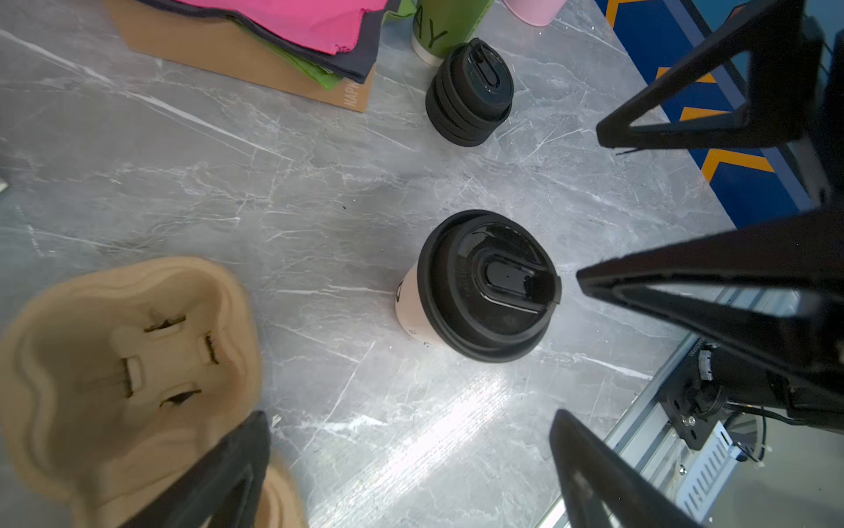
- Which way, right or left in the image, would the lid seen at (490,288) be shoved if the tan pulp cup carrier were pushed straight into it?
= right
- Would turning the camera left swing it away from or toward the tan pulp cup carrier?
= toward
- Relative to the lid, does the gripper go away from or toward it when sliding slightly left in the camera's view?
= away from
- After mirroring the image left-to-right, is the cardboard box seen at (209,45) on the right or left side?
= right
